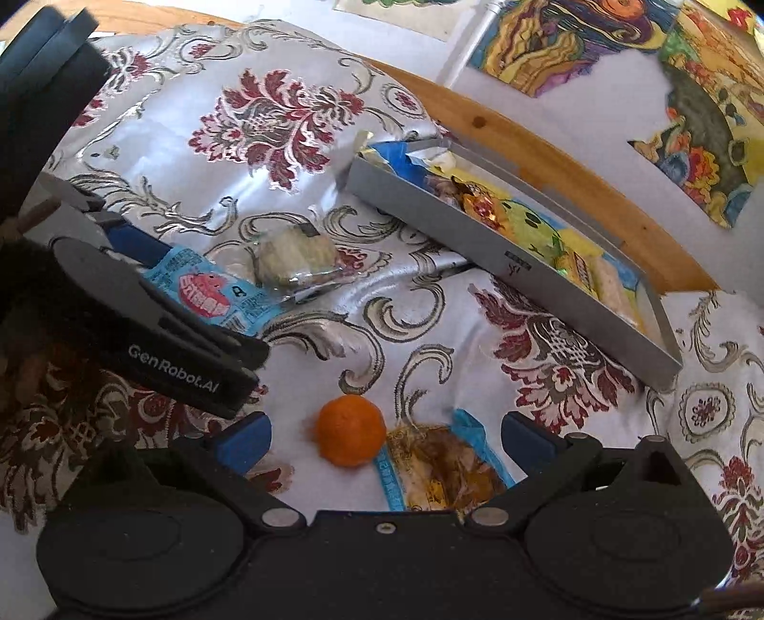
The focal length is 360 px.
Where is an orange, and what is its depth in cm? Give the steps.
Location: (348, 431)
Edges: (316, 442), (383, 419)
Size in pixels = sqrt((383 - 316)^2 + (442 - 419)^2) = 71 px
True size: about 3.5 cm
Depth = focal length * true size / size in pixels = 360 * 3.5 / 71 = 17.7 cm
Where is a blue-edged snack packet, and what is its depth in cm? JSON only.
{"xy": [428, 466], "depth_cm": 18.1}
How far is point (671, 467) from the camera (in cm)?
6.2
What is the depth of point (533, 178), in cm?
45.1
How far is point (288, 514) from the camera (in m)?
0.056
